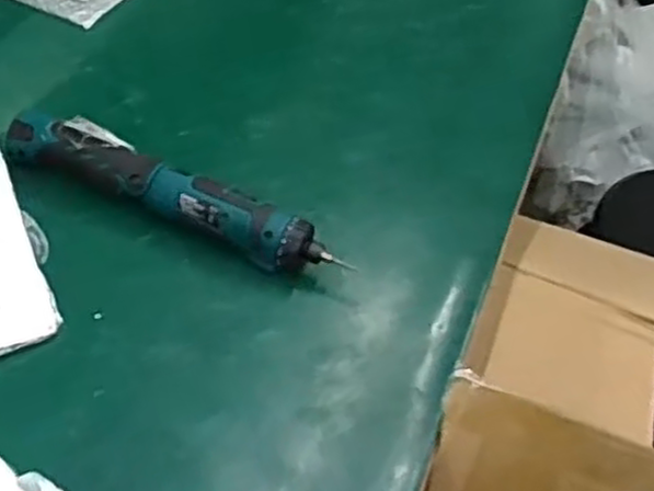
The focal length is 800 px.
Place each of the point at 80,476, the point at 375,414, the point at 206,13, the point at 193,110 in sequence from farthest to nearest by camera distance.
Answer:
the point at 206,13 > the point at 193,110 > the point at 375,414 > the point at 80,476

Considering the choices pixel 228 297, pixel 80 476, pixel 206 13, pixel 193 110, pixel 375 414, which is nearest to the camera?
pixel 80 476

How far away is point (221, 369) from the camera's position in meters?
0.533

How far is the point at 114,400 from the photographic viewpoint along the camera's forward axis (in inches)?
19.71

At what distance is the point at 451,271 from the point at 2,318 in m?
0.306

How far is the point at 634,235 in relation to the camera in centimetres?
130.2

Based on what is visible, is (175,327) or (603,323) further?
(603,323)

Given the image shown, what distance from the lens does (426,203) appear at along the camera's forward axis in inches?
25.31

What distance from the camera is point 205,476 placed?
0.481 metres

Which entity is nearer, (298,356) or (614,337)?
(298,356)

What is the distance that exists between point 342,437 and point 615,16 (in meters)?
0.893

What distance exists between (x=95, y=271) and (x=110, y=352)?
2.56 inches

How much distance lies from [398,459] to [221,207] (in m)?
0.207

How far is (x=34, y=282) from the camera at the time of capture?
0.529m

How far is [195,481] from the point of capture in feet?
1.565

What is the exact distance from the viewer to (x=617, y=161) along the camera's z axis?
4.136 ft

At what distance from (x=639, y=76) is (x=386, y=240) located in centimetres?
79.3

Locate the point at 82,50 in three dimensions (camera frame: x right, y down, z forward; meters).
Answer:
(-0.229, -0.182, 0.728)

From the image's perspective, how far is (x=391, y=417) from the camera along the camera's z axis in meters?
0.508

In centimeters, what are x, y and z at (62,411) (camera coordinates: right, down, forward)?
(-16.2, 10.1, 48.8)

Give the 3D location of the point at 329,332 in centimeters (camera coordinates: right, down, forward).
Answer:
(0.1, 6.0, 55.9)

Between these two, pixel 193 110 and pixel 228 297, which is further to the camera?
pixel 193 110

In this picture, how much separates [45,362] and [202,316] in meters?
0.108
